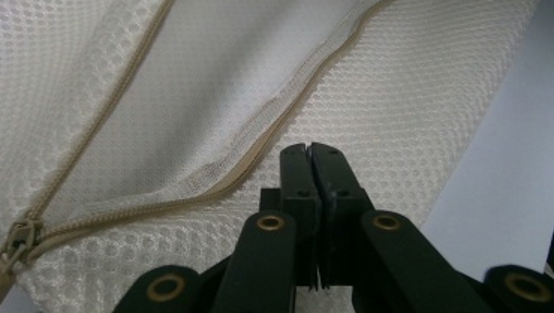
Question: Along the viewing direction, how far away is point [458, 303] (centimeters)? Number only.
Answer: 4.9

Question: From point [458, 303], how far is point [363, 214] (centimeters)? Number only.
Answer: 2.5

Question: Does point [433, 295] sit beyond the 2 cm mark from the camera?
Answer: yes

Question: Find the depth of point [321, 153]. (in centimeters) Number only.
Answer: 9.2

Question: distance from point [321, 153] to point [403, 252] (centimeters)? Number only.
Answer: 3.9

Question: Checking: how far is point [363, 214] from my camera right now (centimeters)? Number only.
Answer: 6.9

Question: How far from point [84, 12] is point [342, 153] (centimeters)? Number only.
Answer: 13.2

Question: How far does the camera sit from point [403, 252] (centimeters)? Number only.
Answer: 5.9

